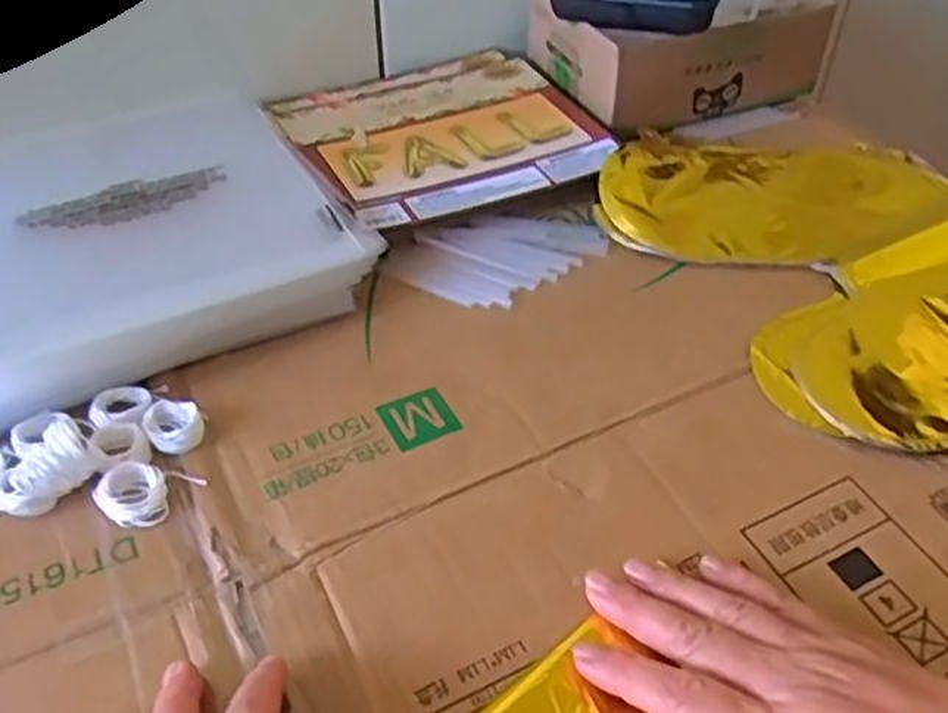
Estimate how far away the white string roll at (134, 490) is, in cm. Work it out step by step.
Endpoints: (91, 494), (168, 494)
Real size ≈ 3.4 cm
Size in pixels = 168 - 91 = 77 px
Focal length ≈ 890 px
Depth = focal length · real size / size in pixels = 890 · 3.4 / 77 = 39.3 cm
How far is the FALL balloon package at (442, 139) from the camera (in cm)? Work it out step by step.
Endpoints: (264, 107), (617, 143)
Real size ≈ 24.0 cm
Size in pixels = √((617 - 264)² + (143 - 107)²) = 355 px
Depth = focal length · real size / size in pixels = 890 · 24.0 / 355 = 60.2 cm
